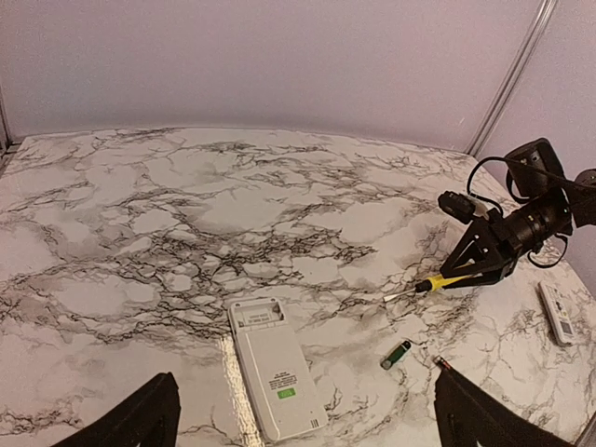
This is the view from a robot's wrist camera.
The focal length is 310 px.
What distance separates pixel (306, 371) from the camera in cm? 25.9 centimetres
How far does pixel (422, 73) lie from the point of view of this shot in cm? 63.3 centimetres
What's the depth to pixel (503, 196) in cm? 70.5 centimetres
